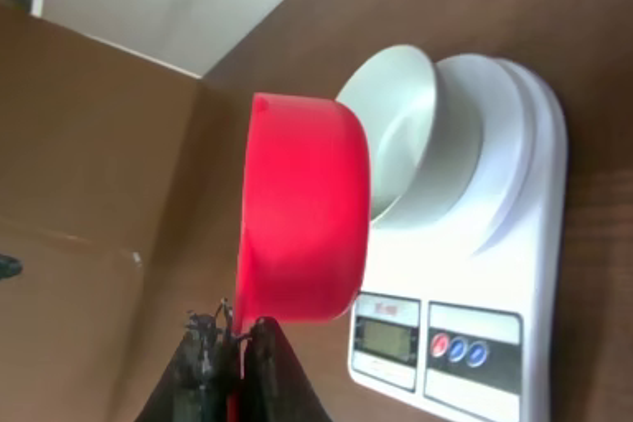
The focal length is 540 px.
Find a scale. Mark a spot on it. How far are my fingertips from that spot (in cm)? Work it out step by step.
Where the fingertips would meet: at (243, 344), depth ≈ 9.5 cm
Scale: at (452, 314), depth ≈ 30.8 cm
Ahead = object depth − fingertip depth = 30.8 − 9.5 = 21.3 cm
Right of the fingertips ≈ 12.0 cm
Down from the fingertips ≈ 6.1 cm
Distance = √(ahead² + right² + down²) = √(21.3² + 12.0² + 6.1²) = 25.2 cm
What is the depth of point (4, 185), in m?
1.002
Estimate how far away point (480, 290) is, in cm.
29.3
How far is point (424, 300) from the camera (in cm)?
32.9
